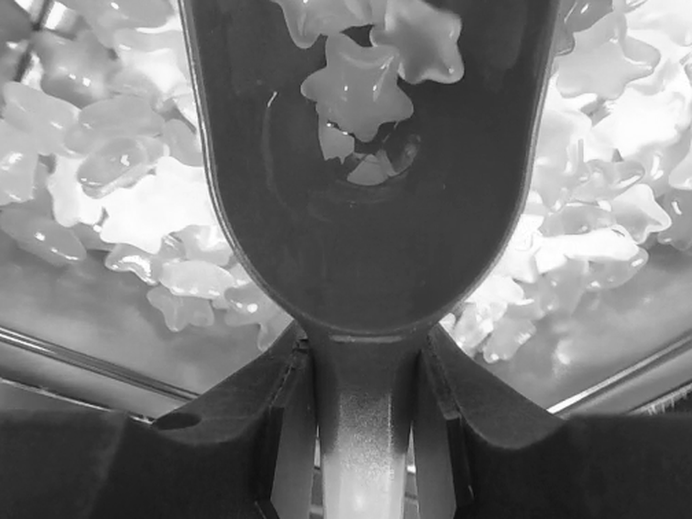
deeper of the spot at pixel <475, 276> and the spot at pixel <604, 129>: the spot at pixel <604, 129>
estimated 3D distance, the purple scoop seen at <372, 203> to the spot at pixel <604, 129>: 0.06 m
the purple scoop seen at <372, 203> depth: 0.11 m
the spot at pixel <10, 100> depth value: 0.13 m
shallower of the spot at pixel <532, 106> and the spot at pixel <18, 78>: the spot at pixel <532, 106>
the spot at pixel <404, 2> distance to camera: 0.09 m
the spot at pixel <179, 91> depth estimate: 0.12 m
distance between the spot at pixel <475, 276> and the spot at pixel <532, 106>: 0.03 m
